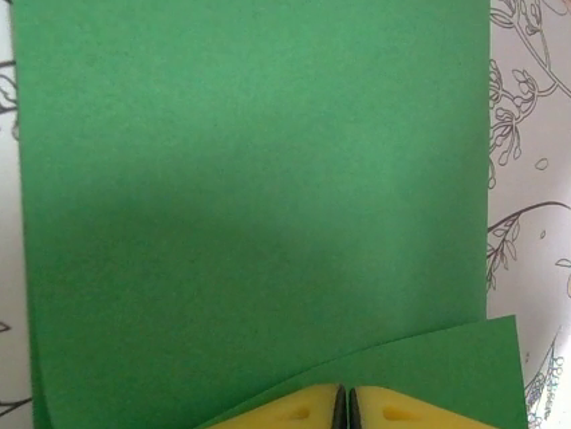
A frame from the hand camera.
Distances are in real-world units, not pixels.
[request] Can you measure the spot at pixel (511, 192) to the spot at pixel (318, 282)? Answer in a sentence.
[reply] It's about 6.5 centimeters.
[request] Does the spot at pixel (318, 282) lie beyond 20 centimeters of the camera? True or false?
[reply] false
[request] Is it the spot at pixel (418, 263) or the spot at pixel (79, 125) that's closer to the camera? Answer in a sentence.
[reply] The spot at pixel (79, 125) is closer to the camera.
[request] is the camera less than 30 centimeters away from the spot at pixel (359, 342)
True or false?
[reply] true
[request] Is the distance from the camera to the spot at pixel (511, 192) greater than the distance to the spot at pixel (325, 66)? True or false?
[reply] true
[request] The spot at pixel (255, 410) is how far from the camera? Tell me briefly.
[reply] Estimated at 8.0 centimeters.
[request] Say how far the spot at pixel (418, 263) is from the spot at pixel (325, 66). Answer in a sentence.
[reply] It's about 4.7 centimeters.
